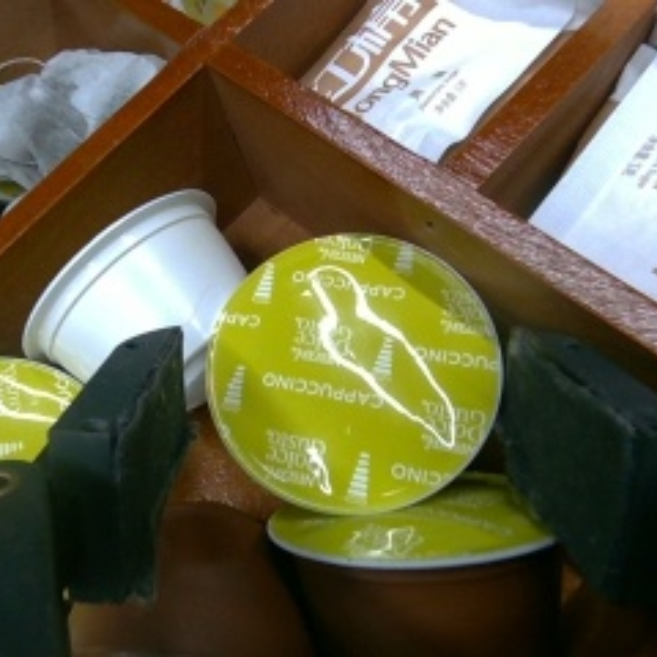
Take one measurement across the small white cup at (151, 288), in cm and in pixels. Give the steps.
Physical size ≈ 2.9 cm
Endpoints: (72, 262), (218, 310)
Apparent size = √((218 − 72)² + (310 − 262)²) = 154 px
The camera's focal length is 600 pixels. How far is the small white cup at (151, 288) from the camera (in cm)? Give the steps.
Depth = focal length × physical size / apparent size = 600 × 2.9 / 154 = 11.3 cm
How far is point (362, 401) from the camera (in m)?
0.105
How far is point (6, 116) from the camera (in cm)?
12.7
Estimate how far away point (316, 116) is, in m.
0.113
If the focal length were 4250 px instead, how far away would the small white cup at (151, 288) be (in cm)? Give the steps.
Depth = focal length × physical size / apparent size = 4250 × 2.9 / 154 = 80.0 cm
